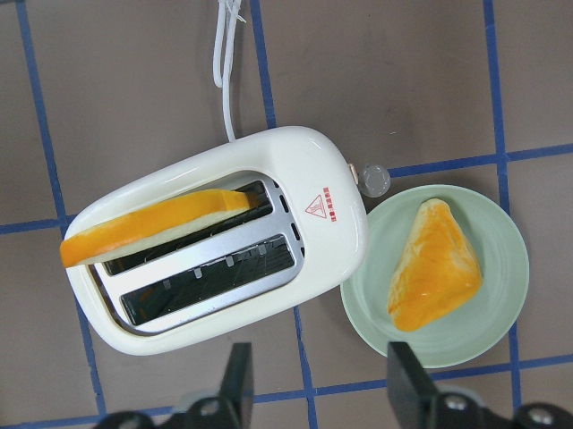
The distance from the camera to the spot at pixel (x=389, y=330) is 463 mm.
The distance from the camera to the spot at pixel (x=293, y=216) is 297 mm.
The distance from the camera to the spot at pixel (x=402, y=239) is 455 mm.
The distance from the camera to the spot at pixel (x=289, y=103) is 440 mm.
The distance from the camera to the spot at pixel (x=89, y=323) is 481 mm.
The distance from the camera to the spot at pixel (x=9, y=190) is 458 mm.
